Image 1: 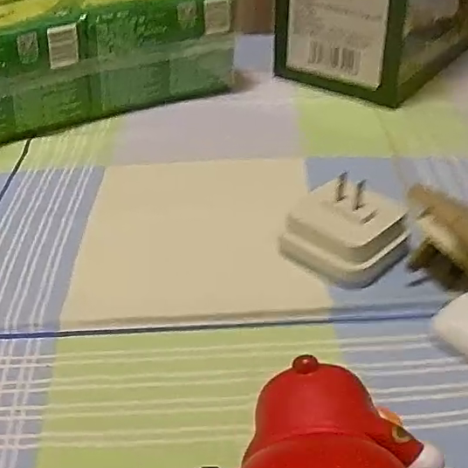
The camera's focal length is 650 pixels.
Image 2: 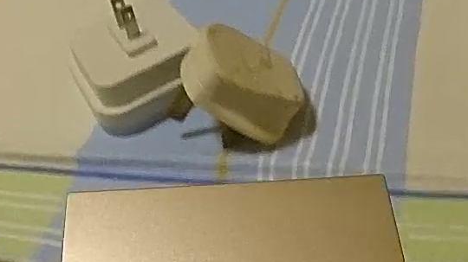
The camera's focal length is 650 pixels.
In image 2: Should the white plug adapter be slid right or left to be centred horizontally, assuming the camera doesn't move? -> right
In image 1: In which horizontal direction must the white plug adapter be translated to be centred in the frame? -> left
